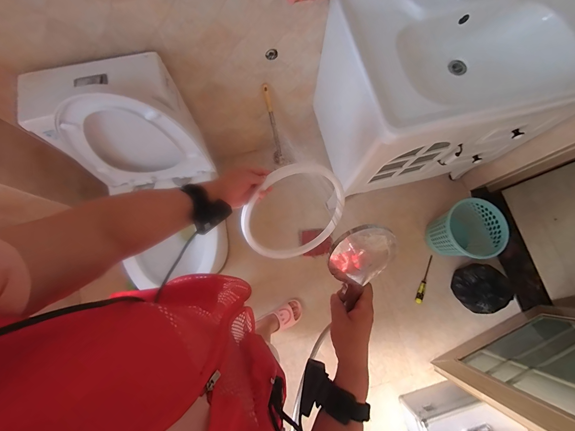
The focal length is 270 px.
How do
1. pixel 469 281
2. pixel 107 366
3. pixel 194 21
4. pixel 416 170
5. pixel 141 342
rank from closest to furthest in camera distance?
pixel 107 366 → pixel 141 342 → pixel 194 21 → pixel 416 170 → pixel 469 281

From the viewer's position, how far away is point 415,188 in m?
1.42

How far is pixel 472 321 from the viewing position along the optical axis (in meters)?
1.34

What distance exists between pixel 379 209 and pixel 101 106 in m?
1.29

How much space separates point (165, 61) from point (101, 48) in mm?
162

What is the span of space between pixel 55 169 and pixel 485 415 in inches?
76.79

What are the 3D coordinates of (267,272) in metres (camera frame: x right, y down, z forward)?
(-0.102, 0.300, 1.410)

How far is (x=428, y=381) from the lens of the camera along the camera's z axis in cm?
127.9

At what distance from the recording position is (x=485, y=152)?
1103 millimetres

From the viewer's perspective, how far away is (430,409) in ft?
3.67

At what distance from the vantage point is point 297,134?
53.22 inches

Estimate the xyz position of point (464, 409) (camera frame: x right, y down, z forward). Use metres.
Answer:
(0.726, 0.794, 1.091)

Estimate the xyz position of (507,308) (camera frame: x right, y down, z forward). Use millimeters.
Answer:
(1131, 477, 1350)

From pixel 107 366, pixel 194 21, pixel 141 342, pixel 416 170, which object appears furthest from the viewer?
pixel 416 170

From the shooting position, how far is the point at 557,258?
1.45m

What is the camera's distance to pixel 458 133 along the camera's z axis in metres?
0.81

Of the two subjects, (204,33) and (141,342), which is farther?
(204,33)

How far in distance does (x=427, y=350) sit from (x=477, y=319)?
0.30 metres

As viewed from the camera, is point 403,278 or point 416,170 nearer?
point 416,170

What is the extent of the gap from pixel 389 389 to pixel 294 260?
2.544 ft

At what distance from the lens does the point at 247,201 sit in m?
0.60

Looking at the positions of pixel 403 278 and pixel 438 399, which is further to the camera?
pixel 403 278

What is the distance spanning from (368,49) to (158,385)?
1.00 meters
